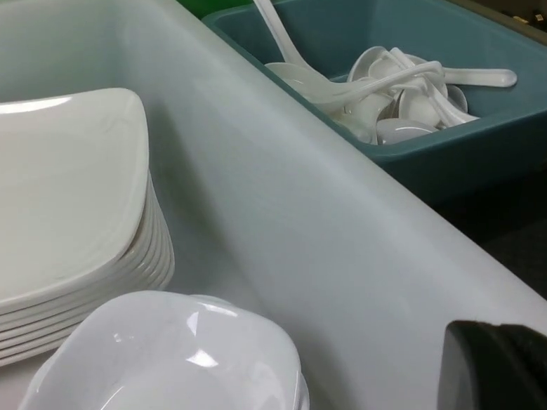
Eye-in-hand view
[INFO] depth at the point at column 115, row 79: 58.0 centimetres.
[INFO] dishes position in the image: column 168, row 373
